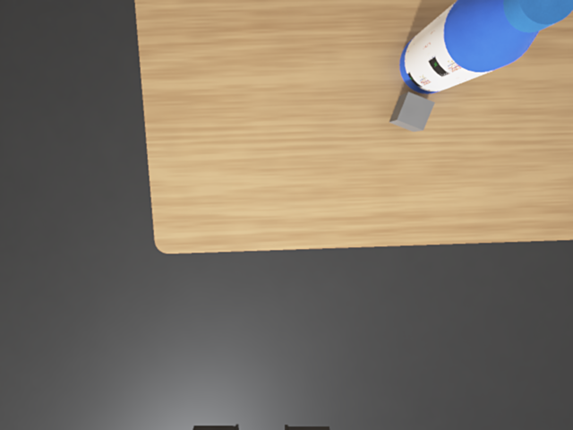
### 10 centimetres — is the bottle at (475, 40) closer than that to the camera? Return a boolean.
false

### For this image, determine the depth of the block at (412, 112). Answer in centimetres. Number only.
32.7

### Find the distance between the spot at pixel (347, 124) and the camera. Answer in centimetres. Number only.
35.1

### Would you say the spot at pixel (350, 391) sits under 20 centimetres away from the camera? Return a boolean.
false

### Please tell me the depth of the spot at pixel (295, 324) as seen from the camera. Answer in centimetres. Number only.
37.9

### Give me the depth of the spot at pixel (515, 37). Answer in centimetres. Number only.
21.5

